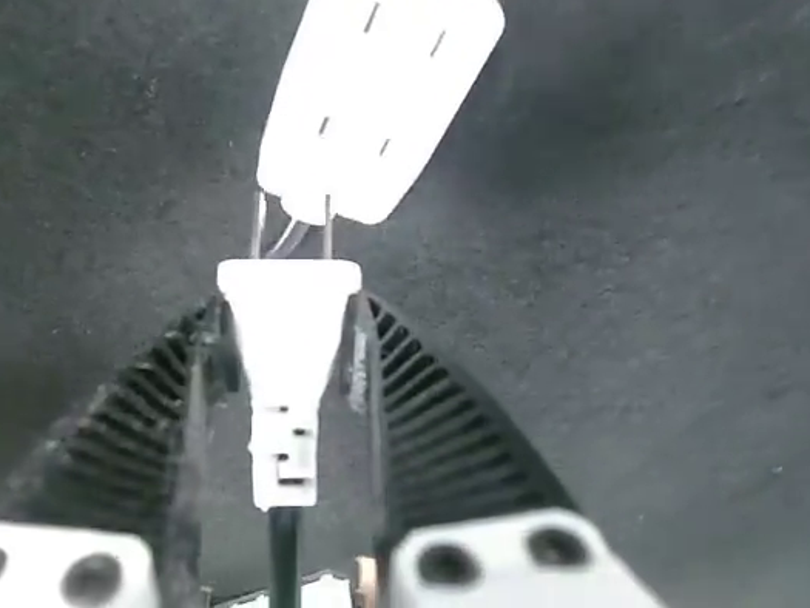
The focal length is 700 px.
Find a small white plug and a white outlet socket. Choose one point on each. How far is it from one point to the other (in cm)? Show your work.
Small white plug: pixel (287, 303), depth ≈ 13.0 cm
White outlet socket: pixel (401, 25), depth ≈ 11.8 cm
Offset across the image ≈ 5.2 cm
Depth offset = 13.0 - 11.8 = 1.2 cm
Straight-line distance = √(offset across the image² + depth offset²) = √(5.2² + 1.2²) = 5.3 cm
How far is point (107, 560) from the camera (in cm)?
7.5
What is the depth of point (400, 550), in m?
0.076
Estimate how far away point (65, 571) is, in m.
0.072
